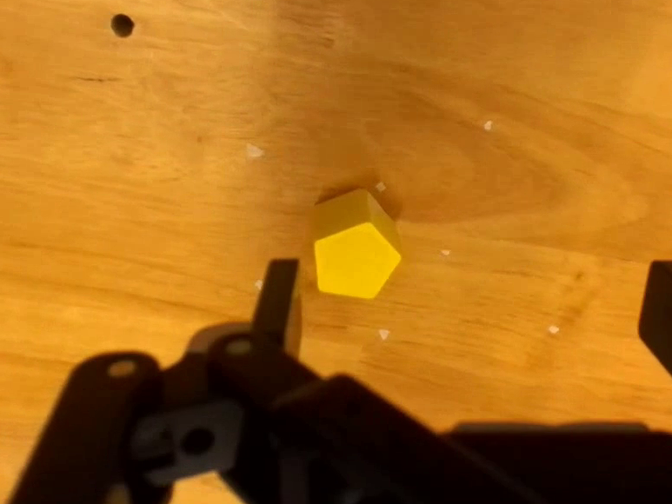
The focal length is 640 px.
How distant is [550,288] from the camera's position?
330 millimetres

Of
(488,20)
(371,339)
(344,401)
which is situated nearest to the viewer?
(344,401)

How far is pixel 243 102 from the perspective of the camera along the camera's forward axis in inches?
11.09

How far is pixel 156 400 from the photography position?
107 mm

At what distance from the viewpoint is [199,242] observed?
312mm

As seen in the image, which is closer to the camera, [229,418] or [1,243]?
[229,418]

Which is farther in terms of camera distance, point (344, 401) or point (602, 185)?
point (602, 185)

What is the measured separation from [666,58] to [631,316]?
0.138m

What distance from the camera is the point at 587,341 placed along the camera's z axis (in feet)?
1.138

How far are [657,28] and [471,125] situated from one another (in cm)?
9.0

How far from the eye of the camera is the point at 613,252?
322mm

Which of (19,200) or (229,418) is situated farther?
(19,200)

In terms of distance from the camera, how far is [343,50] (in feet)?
0.893

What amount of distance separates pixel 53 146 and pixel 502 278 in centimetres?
22.3

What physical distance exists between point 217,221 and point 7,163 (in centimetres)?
9.5

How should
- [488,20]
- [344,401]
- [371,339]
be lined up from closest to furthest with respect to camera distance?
[344,401] → [488,20] → [371,339]

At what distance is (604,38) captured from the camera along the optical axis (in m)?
0.272

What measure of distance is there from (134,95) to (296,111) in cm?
7.0

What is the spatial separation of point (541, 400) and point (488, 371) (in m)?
0.040

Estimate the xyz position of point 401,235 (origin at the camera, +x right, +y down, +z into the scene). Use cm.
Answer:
(3.2, -0.8, 31.4)

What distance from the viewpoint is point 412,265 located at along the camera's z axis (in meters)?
0.322

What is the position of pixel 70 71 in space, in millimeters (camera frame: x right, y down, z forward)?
(-112, -77, 274)

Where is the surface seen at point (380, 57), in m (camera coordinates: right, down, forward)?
(0.019, -0.084, 0.274)
